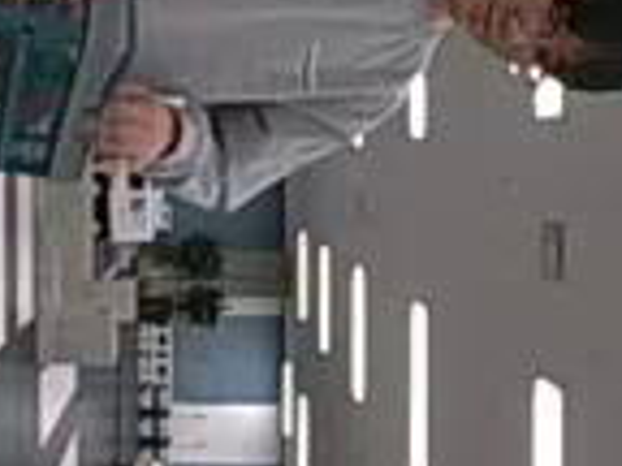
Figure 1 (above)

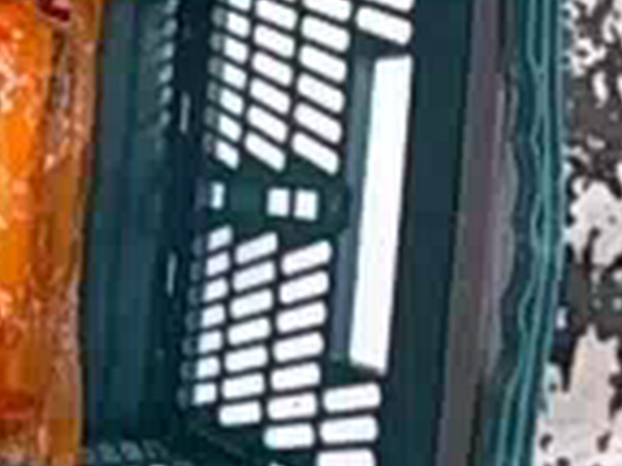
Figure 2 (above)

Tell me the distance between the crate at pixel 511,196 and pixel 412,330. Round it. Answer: My estimate is 4 centimetres.
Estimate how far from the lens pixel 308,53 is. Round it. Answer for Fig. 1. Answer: Its depth is about 153 centimetres.
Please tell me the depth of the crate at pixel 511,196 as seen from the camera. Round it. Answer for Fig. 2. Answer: Its depth is about 23 centimetres.
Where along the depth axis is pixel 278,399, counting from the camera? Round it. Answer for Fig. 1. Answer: Roughly 1238 centimetres from the viewpoint.
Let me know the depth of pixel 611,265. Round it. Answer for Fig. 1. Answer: I'd say 377 centimetres.
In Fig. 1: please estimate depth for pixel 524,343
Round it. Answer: Depth: 469 centimetres.
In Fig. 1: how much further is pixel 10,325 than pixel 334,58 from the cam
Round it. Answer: Pixel 10,325 is 397 centimetres farther back.
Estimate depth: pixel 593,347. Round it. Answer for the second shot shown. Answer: Estimated at 176 centimetres.
